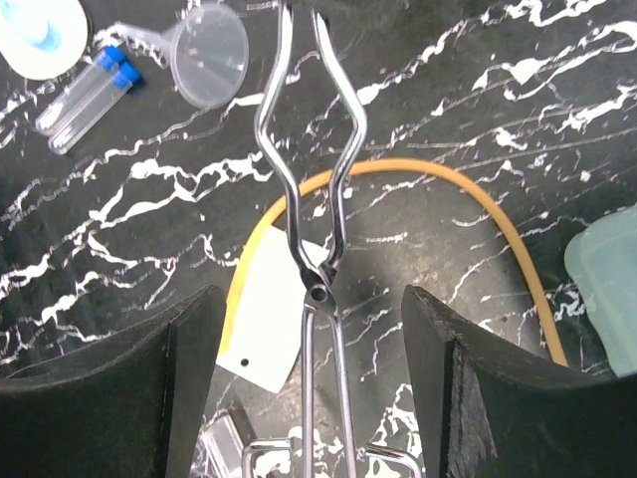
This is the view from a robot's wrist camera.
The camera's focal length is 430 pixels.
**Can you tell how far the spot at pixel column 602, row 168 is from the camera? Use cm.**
27

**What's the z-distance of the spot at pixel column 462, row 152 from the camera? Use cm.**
28

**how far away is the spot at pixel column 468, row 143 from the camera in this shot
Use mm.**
282

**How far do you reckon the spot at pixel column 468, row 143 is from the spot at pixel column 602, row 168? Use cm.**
9

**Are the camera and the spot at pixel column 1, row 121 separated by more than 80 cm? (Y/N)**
N

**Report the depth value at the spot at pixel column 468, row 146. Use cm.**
28

